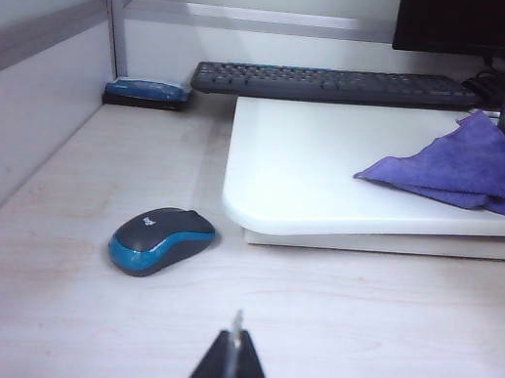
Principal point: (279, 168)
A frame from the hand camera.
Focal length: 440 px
Question: Suppose the camera sits at the origin with axes x right, y down, z forward. Where, in inches, is the blue-grey mouse?
Answer: [-4.0, 2.3, 14.6]

